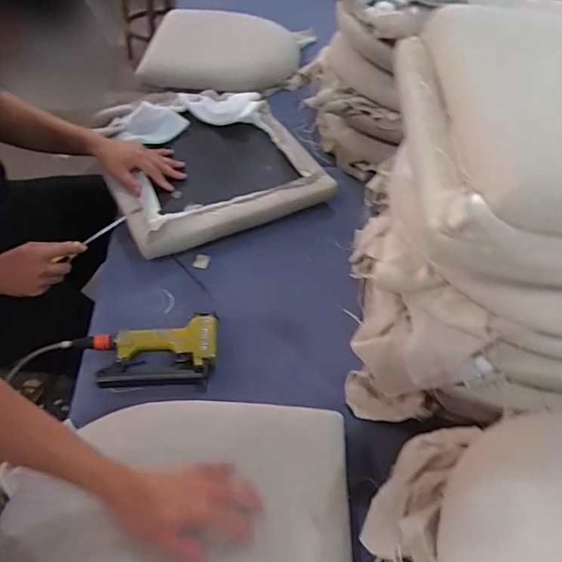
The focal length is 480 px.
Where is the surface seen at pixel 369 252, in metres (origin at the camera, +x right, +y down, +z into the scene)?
(0.171, -0.055, 0.938)

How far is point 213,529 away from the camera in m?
0.60

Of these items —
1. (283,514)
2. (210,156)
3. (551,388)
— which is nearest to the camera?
(283,514)

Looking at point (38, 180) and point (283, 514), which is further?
point (38, 180)

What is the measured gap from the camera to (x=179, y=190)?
1048 millimetres

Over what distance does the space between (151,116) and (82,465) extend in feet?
2.92

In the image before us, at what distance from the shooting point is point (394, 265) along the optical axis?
676mm

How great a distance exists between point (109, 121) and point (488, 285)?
3.108 ft

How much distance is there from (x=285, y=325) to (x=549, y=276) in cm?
50.2

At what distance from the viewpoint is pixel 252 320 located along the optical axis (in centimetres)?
94.4

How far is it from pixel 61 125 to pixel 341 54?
0.71m

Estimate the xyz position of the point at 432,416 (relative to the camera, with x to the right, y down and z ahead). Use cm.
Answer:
(25.4, 22.7, 81.2)

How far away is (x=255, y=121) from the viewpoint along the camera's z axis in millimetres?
1223

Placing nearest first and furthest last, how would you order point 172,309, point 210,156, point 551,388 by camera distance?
point 551,388 → point 172,309 → point 210,156

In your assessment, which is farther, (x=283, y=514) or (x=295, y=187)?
(x=295, y=187)

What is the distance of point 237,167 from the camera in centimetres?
114.4

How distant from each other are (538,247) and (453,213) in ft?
0.30

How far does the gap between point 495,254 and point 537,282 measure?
0.10 meters

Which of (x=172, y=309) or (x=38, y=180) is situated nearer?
(x=172, y=309)

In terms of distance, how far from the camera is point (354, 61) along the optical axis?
1.21 m

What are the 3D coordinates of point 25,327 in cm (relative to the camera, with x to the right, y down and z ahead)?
(-62.6, 11.4, 118.2)

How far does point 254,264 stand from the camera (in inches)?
40.94

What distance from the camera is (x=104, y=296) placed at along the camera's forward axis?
1035 mm
